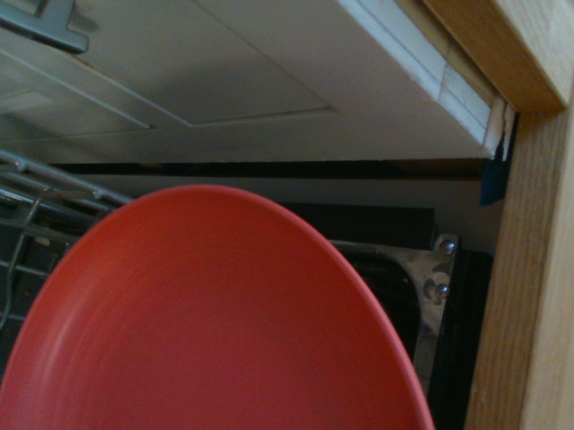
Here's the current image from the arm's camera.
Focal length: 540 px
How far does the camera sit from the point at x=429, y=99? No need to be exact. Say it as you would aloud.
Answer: two hundred twenty-three millimetres
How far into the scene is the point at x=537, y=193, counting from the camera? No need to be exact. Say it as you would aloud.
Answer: two hundred fifty-one millimetres
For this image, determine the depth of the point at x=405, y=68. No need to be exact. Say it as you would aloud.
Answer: two hundred seven millimetres
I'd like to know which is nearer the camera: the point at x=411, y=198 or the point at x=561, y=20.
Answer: the point at x=561, y=20
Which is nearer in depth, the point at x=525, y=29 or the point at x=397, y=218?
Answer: the point at x=525, y=29
